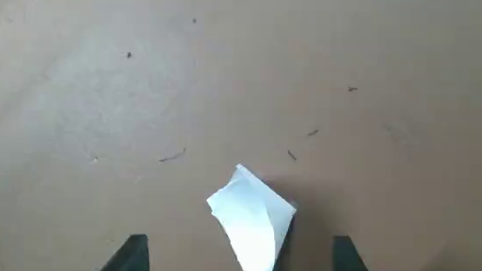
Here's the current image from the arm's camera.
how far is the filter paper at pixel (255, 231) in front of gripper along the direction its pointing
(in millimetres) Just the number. 29
